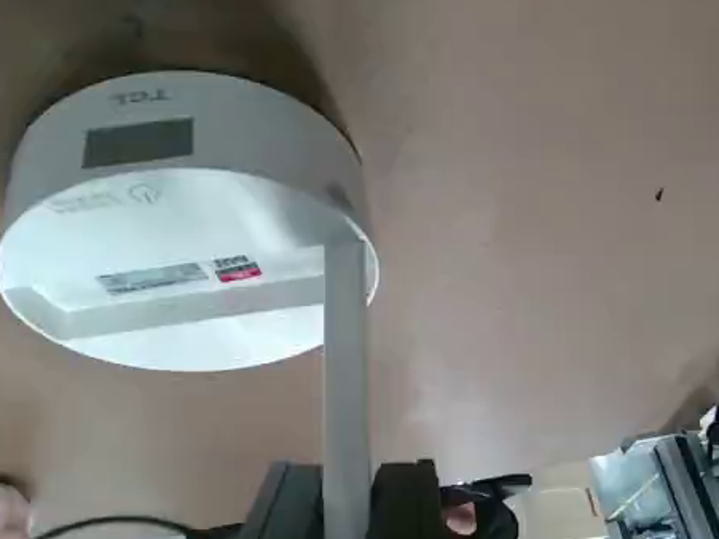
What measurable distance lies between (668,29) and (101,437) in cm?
37.2

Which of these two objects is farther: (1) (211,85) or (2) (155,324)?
(2) (155,324)

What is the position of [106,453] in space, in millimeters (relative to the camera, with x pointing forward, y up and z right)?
(412, -123, -168)

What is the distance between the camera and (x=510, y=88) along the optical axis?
197mm

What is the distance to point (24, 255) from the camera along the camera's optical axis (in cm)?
17.4

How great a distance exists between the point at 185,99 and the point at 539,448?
0.499 metres

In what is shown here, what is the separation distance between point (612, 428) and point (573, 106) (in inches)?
16.52

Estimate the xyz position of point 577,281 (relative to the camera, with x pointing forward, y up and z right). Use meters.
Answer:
(0.305, -0.006, 0.110)

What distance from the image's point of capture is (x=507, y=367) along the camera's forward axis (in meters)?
0.386

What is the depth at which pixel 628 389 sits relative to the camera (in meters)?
0.456

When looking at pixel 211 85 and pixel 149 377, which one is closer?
pixel 211 85

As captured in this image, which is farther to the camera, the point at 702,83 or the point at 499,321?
the point at 499,321

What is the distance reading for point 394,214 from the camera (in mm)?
242

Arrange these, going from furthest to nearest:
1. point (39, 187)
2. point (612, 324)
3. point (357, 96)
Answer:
point (612, 324), point (357, 96), point (39, 187)

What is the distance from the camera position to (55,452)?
15.63 inches

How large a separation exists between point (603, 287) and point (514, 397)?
0.476 ft

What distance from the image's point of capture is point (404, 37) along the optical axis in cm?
17.7

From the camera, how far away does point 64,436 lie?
1.237 ft

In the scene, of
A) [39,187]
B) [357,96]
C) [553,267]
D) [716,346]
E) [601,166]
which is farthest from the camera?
[716,346]

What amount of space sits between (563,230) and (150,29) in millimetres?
181

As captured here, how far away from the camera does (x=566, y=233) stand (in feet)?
0.885

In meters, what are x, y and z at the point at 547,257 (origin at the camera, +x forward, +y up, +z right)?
(0.284, 0.005, 0.088)

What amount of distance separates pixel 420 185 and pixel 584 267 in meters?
0.113
